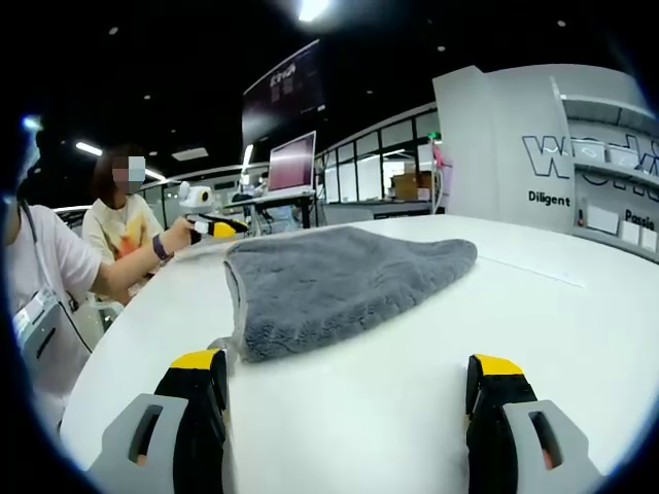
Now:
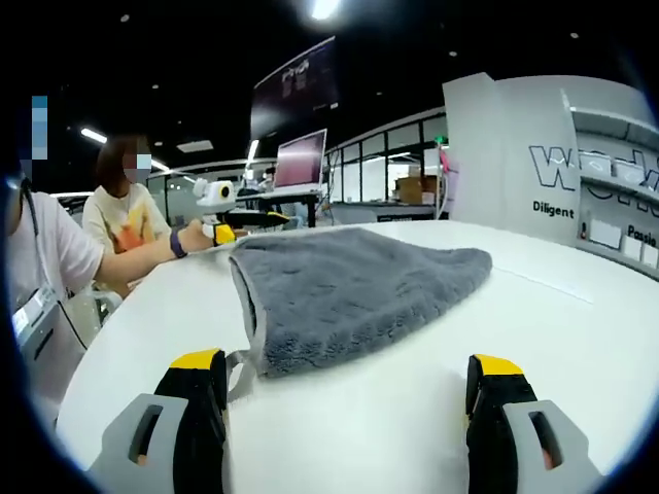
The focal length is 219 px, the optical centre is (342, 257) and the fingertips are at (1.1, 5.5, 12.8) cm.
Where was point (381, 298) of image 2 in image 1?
[357, 290]
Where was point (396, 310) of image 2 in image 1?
[370, 299]
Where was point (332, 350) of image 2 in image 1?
[304, 336]
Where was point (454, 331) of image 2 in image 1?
[433, 320]
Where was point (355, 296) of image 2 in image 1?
[334, 289]
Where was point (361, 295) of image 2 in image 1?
[339, 288]
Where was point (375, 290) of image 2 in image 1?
[352, 282]
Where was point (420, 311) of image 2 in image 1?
[394, 300]
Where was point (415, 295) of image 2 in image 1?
[389, 286]
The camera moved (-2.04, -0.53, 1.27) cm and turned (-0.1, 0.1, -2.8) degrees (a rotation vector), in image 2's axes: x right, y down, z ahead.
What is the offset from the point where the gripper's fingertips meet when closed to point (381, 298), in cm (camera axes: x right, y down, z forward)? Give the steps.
Match in image 1: (357, 290)
Lens distortion: small
Without the rotation = (357, 290) rotated by (0.1, -0.1, 2.8) degrees = (355, 290)
Shift in x = 355 − 381 = -26 px
Pixels from centre = 355 − 342 = 13 px
Depth = (focal length × move right − pixels from centre × move ahead) / shift = (219 × (-2.04) − 13 × 1.27) / (-26) = (-446.76 − 16.51) / (-26) = -463.27 / (-26) = 17.8 cm
Right of the camera ≈ 3.3 cm
Down from the camera ≈ 3.5 cm
Offset = (right, down, depth) − fingertips = (3.3, 3.5, 17.8) − (1.1, 5.5, 12.8) = (2.2, -2.0, 5.0) cm
If I closed now, would that point be between the fingertips? no
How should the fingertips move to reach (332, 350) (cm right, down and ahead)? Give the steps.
Match in image 1: (304, 336)
Lens distortion: small
Without the rotation = (304, 336) rotated by (0.1, -0.1, 2.8) degrees = (300, 334)
Shift in x = 300 − 332 = -32 px
Pixels from centre = 300 − 342 = -42 px
Depth = (focal length × move right − pixels from centre × move ahead) / shift = (219 × (-2.04) − (-42) × 1.27) / (-32) = (-446.76 − (-53.34)) / (-32) = -393.42 / (-32) = 12.3 cm
Right of the camera ≈ -0.6 cm
Down from the camera ≈ 5.6 cm
Offset = (right, down, depth) − fingertips = (-0.6, 5.6, 12.3) − (1.1, 5.5, 12.8) = (-1.7, 0.1, -0.5) cm
If I closed now, would that point be between the fingertips? yes
